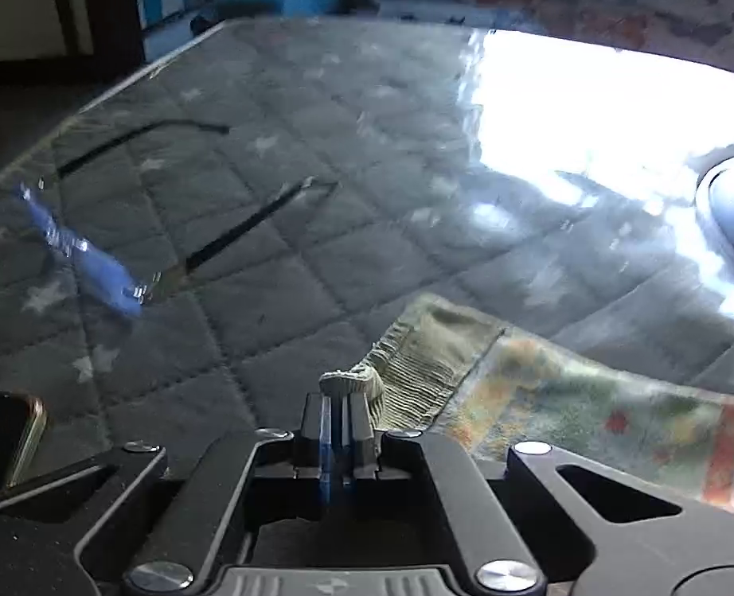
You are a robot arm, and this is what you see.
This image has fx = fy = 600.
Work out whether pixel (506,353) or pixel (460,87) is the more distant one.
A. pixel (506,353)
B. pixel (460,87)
B
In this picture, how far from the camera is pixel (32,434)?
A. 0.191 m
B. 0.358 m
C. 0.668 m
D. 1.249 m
A
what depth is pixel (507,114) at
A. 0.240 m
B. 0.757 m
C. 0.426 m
C
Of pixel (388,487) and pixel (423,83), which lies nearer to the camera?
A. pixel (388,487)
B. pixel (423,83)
A
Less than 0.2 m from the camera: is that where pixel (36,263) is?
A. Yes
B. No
B
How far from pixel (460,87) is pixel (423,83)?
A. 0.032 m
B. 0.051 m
A
